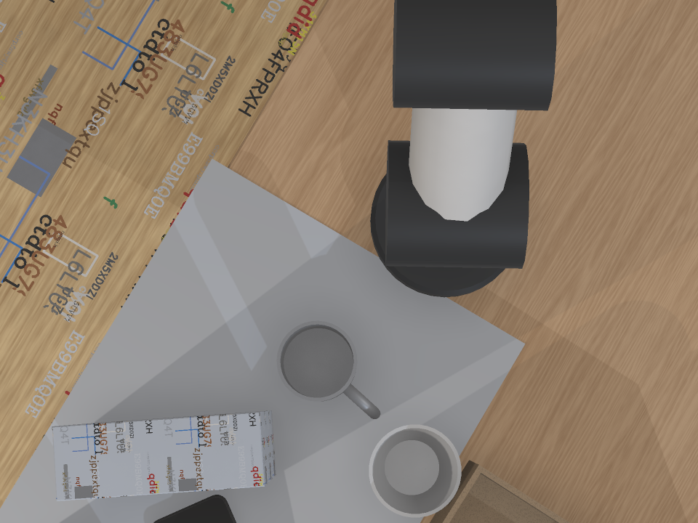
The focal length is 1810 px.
> How far from the camera would you say the cup seen at 414,471 is?
1.58 m
> Find the depth of the box seen at 163,455.
1.36 m
> i need the depth for the point at 294,367
1.58 m
> Work out how far the box seen at 163,455 is from the cup seen at 414,471.
0.29 m
